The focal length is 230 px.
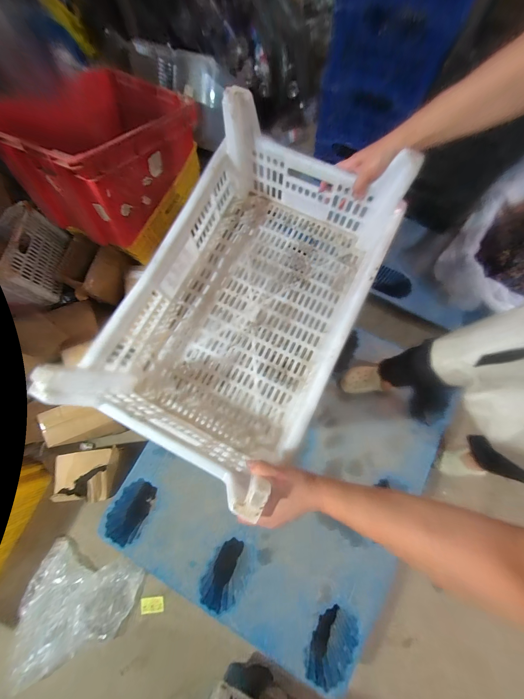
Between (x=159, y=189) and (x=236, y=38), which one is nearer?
(x=159, y=189)

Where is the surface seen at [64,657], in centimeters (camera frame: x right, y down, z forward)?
(-69.8, 108.9, 82.5)

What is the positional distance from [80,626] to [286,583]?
764mm

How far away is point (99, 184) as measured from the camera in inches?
26.72

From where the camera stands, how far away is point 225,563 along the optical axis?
863 millimetres

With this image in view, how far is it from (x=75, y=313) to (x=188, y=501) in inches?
36.83

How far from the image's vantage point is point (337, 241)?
54.7 centimetres

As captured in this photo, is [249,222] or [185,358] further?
[249,222]

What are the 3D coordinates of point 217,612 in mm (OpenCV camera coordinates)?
(-155, 907, 806)

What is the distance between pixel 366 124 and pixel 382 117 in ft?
0.18

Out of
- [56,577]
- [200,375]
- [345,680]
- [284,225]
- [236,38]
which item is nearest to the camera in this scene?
[200,375]

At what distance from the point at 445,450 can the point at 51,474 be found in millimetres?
1692

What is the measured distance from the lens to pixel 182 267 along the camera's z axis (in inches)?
20.41

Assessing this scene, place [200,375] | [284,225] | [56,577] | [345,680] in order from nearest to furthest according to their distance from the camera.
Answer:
[200,375]
[284,225]
[345,680]
[56,577]

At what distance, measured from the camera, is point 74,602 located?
885 mm

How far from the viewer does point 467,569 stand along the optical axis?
21.7 cm

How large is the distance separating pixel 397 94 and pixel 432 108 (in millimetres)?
795

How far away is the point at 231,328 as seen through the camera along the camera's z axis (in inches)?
20.26

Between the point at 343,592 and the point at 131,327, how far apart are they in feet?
3.82

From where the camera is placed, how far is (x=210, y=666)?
1.00 m

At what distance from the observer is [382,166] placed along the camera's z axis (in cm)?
39.7

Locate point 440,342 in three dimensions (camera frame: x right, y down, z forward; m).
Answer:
(0.385, -0.015, 0.503)
